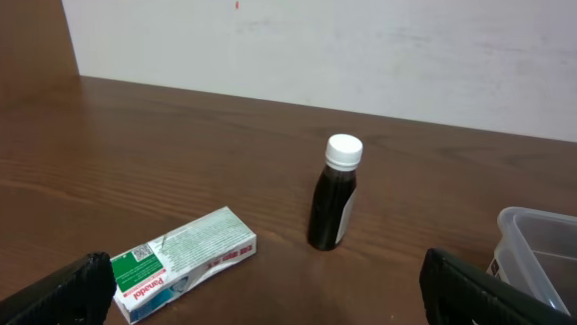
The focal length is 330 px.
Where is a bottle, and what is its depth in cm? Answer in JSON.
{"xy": [333, 196], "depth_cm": 28.7}
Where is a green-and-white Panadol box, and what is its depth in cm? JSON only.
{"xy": [165, 266], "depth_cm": 25.6}
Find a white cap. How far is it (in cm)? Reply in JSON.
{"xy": [344, 145], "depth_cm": 27.2}
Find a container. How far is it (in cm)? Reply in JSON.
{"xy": [533, 264], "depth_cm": 18.5}
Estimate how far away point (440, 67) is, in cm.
52.6
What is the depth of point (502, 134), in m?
0.557
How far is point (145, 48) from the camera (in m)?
0.631
